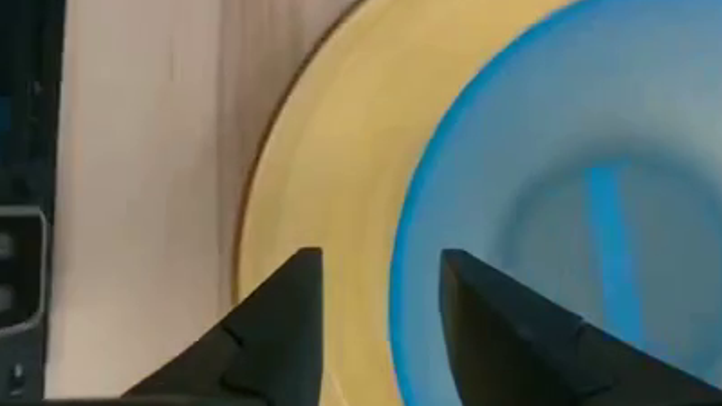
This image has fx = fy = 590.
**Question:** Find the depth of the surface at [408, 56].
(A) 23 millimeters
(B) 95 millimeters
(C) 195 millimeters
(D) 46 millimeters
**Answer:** C

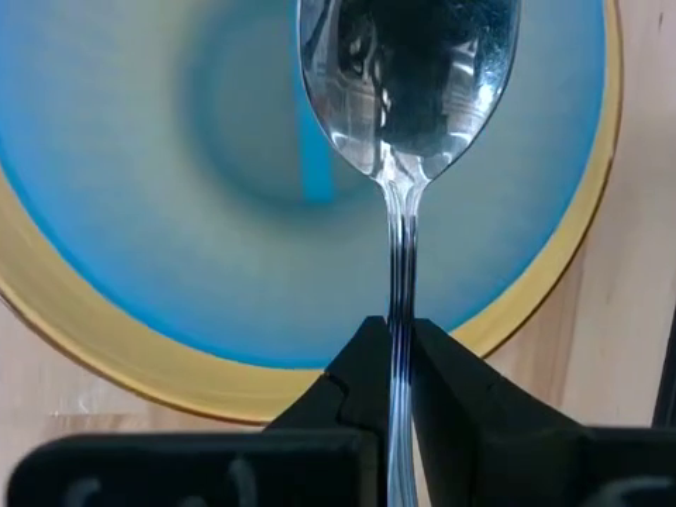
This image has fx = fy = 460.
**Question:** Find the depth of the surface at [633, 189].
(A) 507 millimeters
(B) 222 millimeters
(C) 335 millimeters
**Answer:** B

